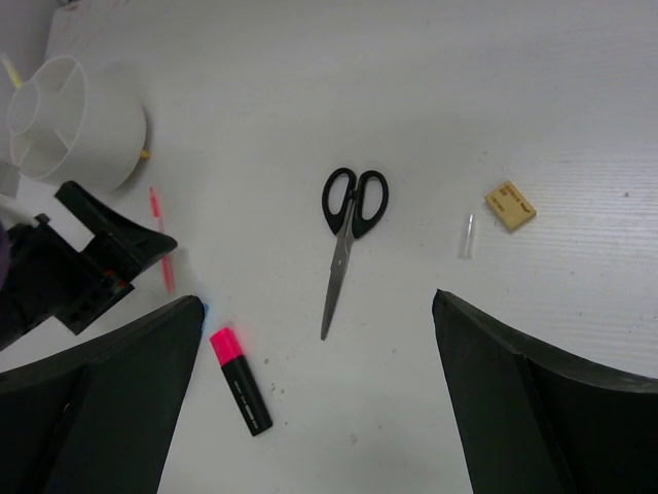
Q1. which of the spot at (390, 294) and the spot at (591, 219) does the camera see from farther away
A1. spot at (390, 294)

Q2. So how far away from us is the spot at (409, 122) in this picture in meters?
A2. 0.359

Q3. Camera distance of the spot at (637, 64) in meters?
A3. 0.286

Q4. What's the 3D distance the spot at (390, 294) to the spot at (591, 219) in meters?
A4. 0.159

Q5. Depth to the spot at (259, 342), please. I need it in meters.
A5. 0.398

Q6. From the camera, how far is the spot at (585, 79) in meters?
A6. 0.300

